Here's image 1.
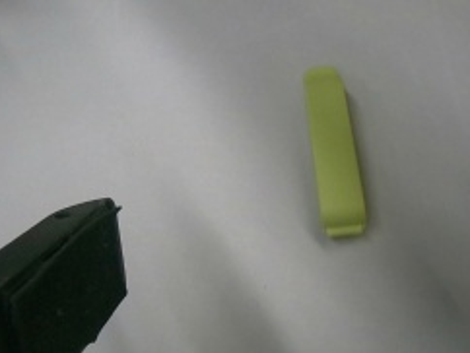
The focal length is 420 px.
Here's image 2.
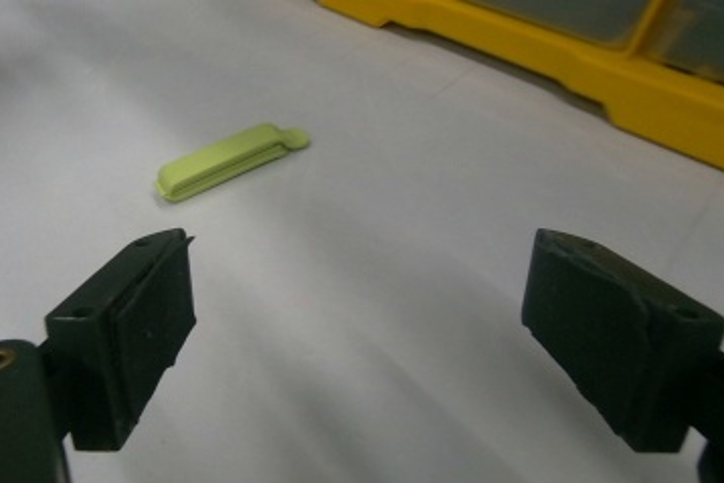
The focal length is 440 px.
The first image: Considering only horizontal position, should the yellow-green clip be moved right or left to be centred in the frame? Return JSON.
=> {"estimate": "left"}
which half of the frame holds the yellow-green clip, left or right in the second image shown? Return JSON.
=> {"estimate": "left"}
